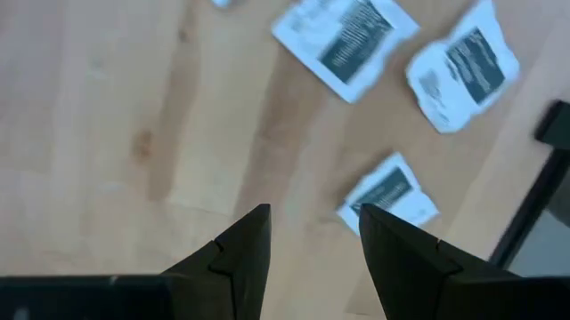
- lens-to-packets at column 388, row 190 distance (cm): 17.2
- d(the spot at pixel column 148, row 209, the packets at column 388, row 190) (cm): 13.7
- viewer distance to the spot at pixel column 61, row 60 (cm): 12.9
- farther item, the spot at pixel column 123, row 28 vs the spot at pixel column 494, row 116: spot at pixel column 494, row 116
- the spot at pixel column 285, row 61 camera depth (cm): 14.3
